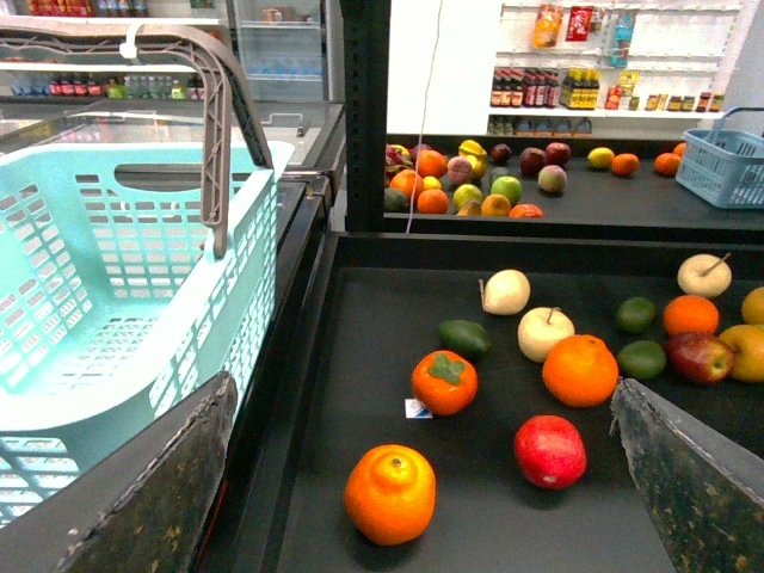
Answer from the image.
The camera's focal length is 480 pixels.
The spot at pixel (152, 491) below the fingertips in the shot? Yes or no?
yes

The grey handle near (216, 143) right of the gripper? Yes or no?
no

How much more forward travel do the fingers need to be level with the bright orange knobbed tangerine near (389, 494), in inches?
8.6 in

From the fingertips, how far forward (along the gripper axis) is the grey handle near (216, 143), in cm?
19.3 cm

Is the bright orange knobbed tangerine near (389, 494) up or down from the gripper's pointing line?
down

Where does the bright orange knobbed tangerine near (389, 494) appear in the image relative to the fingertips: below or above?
below

